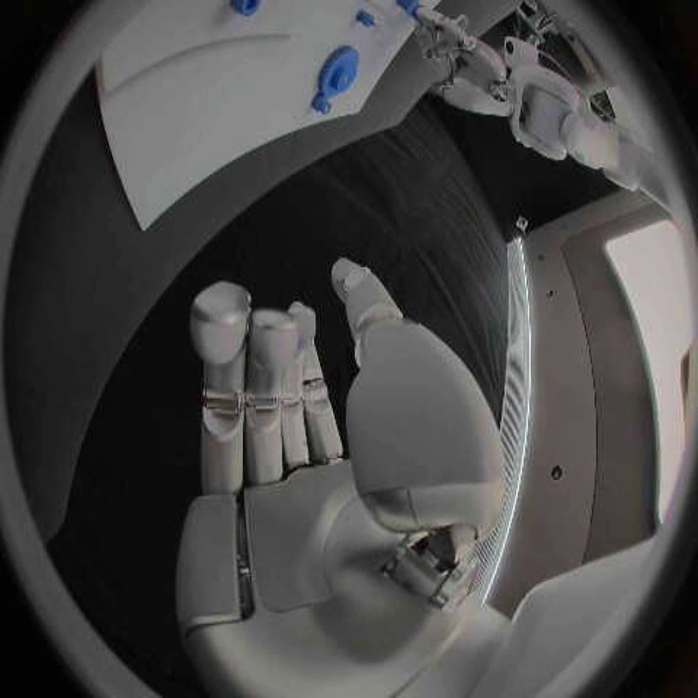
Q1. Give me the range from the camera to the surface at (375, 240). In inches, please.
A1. 32.8 inches

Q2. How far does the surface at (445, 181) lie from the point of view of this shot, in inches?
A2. 51.1 inches

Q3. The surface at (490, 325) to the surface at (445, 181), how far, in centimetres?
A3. 106.1 centimetres

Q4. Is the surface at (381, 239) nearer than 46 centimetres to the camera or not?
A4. No

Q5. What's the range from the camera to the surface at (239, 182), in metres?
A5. 0.196 metres

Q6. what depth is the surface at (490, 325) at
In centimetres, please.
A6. 140.6 centimetres

